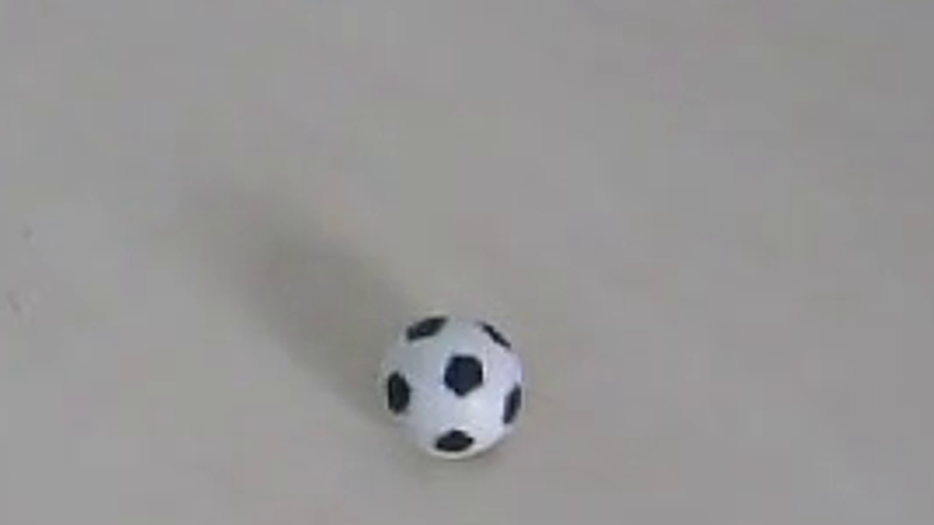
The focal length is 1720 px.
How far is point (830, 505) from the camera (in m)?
0.420
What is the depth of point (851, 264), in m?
0.454
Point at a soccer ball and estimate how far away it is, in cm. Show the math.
Pixel: (449, 372)
Opposite edges: (386, 386), (522, 386)
Size in pixels = 522 - 386 = 136 px
Physical size: about 3.3 cm
Distance = focal length * physical size / size in pixels = 1720 * 3.3 / 136 = 41.7 cm
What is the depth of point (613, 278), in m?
0.462
